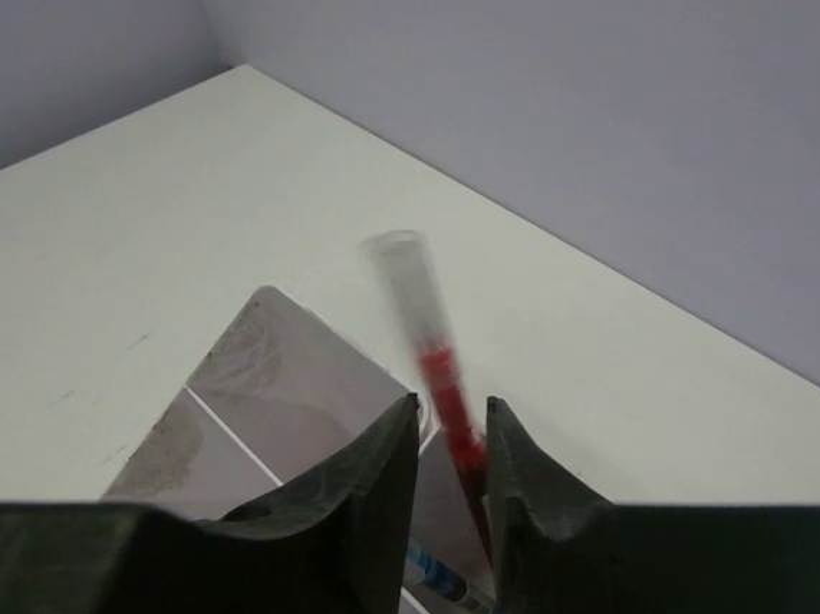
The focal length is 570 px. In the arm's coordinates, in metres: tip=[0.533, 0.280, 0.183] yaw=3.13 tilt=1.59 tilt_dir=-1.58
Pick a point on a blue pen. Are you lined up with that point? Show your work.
Blue pen: pixel (453, 586)
Spot straight below the gripper: (472, 598)
Offset right in the image ≈ -0.003 m
Offset up in the image ≈ -0.021 m (measured in the arm's xy plane; from this camera angle, the point appears above the landing spot)
Image right, in the arm's axes = (cos(yaw), sin(yaw)) = (cos(3.13), sin(3.13)) = (-1.000, 0.012)
Image up, in the arm's axes = (-sin(yaw), cos(yaw)) = (-0.012, -1.000)
Move = offset right · image right + offset up · image up = -0.003 · (-1.000, 0.012) + (-0.021) · (-0.012, -1.000) = (0.003, 0.021) m
Goal = tip + move = (0.533, 0.280) + (0.003, 0.021) = (0.536, 0.301) m
Length of the move = √(0.003² + 0.021²) = 0.021 m
Lined up (within 0.02 m)? 0.021 ≥ 0.02, so no
